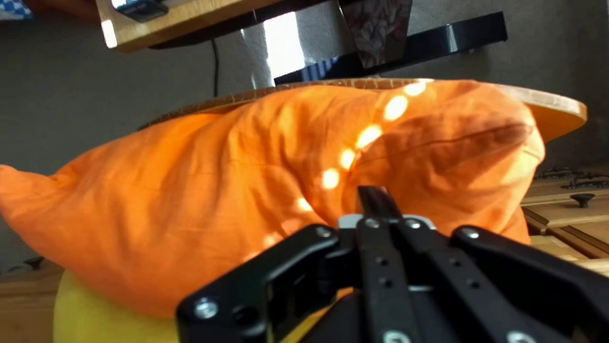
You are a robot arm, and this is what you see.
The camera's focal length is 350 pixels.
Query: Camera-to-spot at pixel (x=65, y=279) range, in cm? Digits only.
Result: 36.0
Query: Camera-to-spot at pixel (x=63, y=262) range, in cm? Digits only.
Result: 25.9
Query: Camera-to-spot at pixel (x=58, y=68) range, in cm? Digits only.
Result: 134.1
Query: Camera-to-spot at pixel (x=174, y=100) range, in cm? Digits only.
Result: 124.5
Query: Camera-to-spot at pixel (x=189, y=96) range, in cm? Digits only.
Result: 123.1
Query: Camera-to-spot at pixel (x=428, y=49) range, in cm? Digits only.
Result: 96.8
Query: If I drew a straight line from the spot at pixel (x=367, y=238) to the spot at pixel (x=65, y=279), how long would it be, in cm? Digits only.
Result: 37.4
